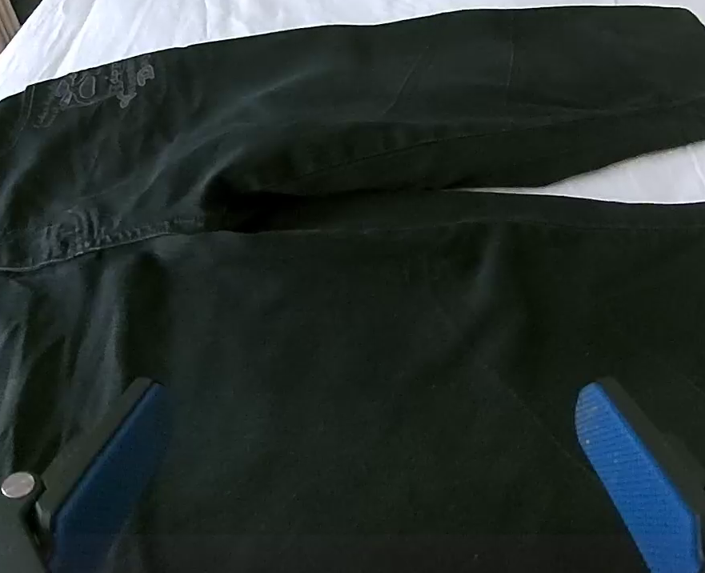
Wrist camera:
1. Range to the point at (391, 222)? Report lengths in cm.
23 cm.
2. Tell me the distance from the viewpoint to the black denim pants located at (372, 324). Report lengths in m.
The depth is 0.20 m.
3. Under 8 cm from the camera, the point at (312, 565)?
no
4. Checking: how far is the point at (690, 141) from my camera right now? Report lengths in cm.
About 26 cm from the camera.
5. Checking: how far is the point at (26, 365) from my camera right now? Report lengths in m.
The camera is 0.20 m from the point at (26, 365).
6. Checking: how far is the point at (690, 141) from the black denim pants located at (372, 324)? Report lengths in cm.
Roughly 25 cm.
